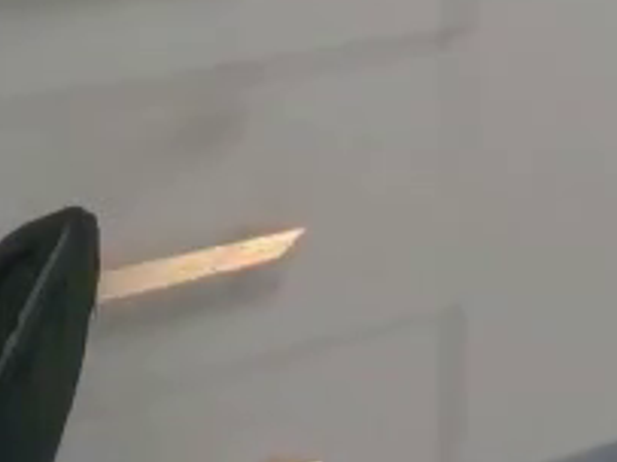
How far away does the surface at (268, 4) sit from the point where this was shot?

Maybe 56.8 centimetres.

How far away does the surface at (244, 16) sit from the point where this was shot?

Maybe 56.9 centimetres.

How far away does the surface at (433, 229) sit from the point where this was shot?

Maybe 69.9 centimetres.

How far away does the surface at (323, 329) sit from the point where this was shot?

Maybe 71.5 centimetres.

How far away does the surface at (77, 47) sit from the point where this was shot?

Maybe 54.9 centimetres.

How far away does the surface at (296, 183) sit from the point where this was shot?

Maybe 64.1 centimetres.

